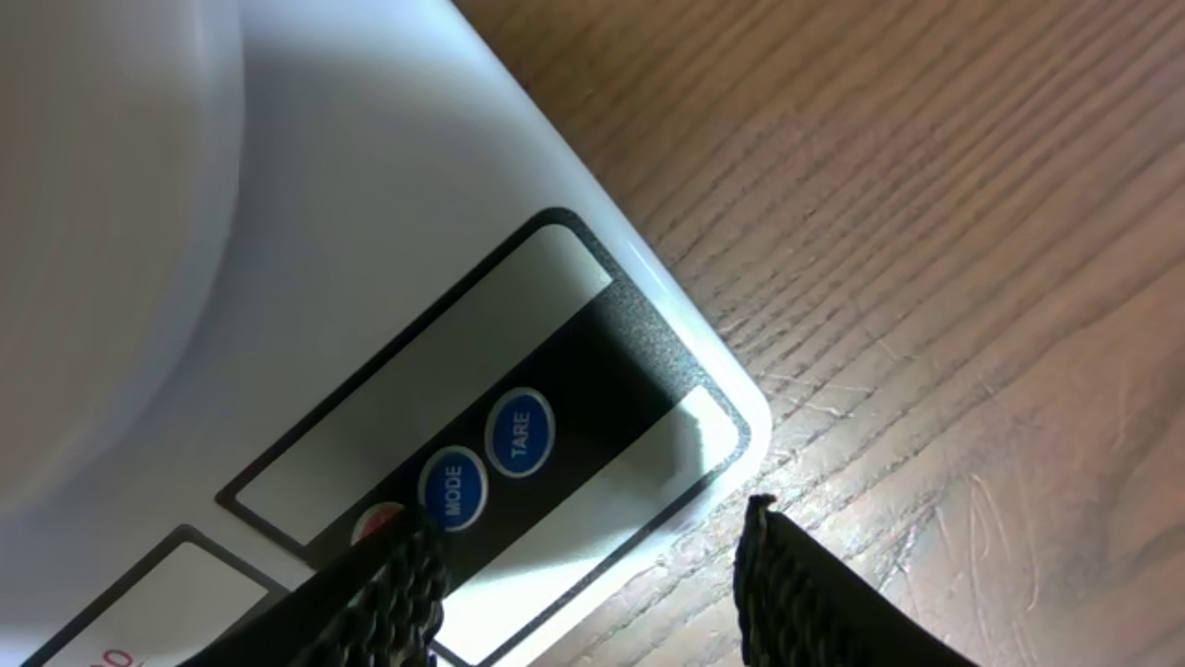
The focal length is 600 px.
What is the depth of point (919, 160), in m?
0.117
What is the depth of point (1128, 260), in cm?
12.8
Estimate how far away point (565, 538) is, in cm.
10.4
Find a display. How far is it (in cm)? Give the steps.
Location: (417, 378)
Edge pixels: (268, 519), (586, 247)
Apparent span = √((586 − 268)² + (519 − 247)²) = 418 px
Physical span ≈ 6.4 cm
Distance from the camera = focal length × physical span ÷ apparent span = 600 × 6.4 ÷ 418 = 9.2 cm
